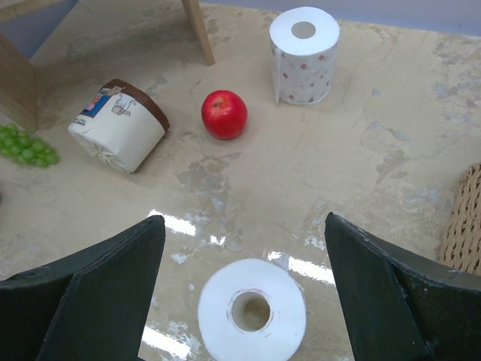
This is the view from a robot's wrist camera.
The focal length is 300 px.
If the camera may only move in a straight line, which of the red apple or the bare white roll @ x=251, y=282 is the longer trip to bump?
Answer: The red apple.
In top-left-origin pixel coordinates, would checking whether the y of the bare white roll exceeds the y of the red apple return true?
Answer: Yes.
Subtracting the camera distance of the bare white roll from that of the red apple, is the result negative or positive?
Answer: Positive.
